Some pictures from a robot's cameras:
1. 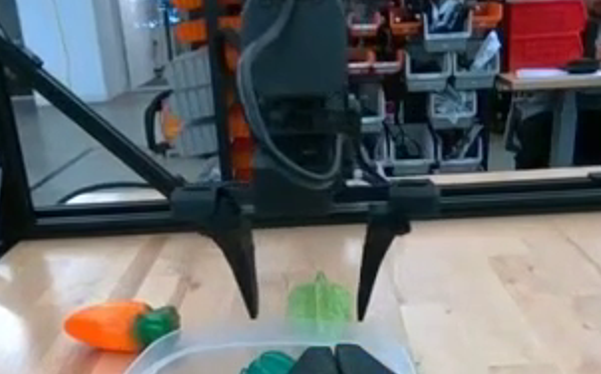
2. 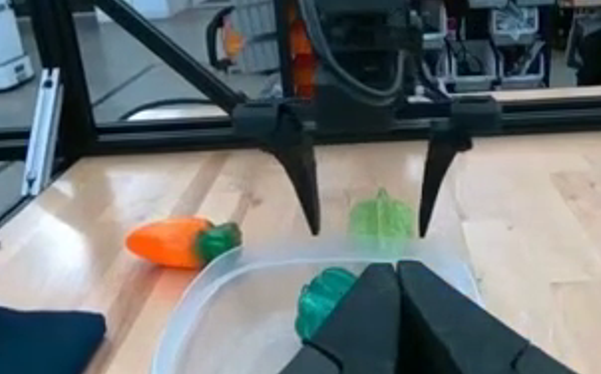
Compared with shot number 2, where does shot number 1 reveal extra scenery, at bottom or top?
Top.
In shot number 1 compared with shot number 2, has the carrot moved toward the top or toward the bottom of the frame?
Toward the bottom.
